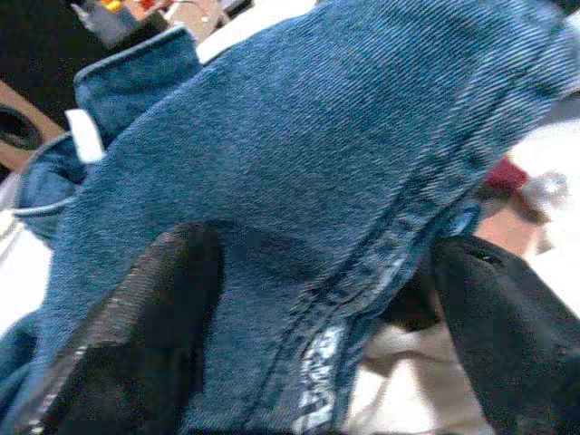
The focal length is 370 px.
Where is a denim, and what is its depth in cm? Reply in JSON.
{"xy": [333, 140], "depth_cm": 8.9}
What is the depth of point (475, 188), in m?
0.086
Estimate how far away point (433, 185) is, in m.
0.087
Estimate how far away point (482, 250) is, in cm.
8.3
